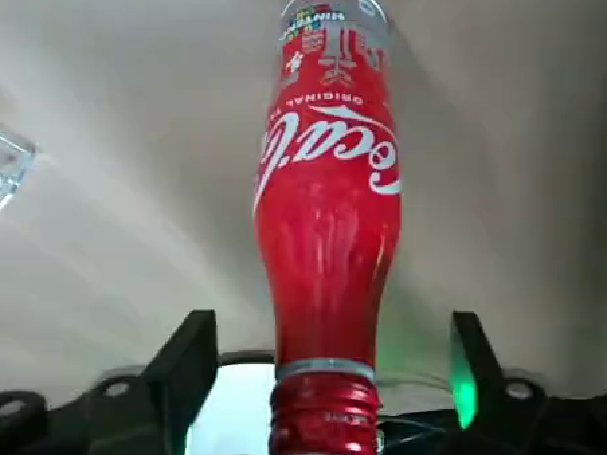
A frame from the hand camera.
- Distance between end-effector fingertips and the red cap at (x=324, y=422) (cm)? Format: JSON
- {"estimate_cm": 3.3}
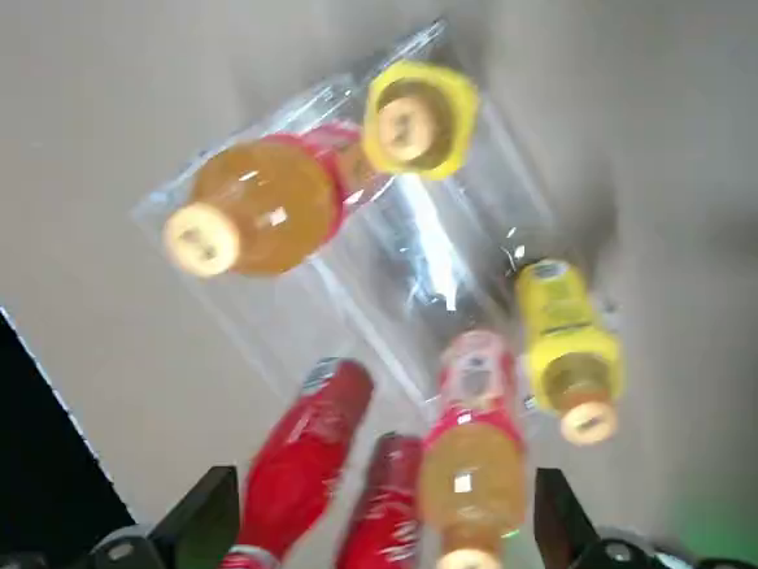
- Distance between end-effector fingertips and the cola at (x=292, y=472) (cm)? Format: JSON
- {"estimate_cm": 13.7}
